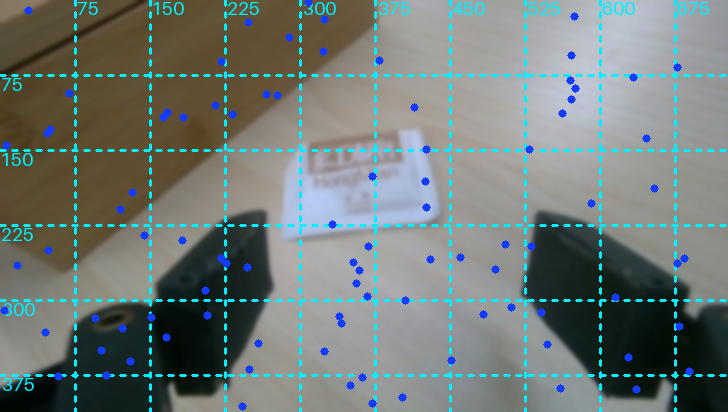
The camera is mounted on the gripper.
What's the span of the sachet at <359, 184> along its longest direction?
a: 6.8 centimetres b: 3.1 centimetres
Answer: a
